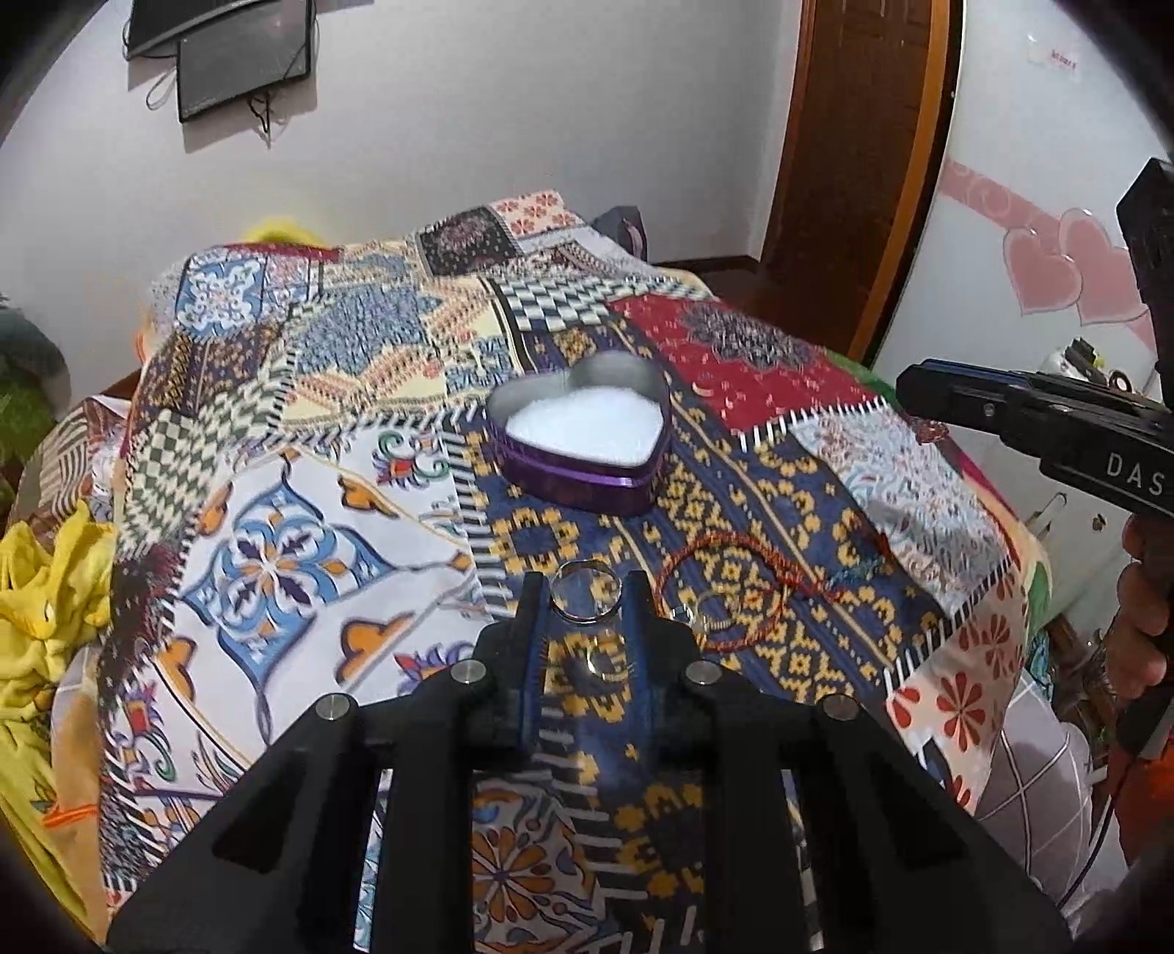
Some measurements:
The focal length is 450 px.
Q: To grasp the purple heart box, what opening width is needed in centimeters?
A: 8.9 cm
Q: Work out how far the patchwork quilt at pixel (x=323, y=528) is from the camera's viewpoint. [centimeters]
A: 18.1 cm
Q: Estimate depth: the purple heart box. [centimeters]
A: 20.9 cm
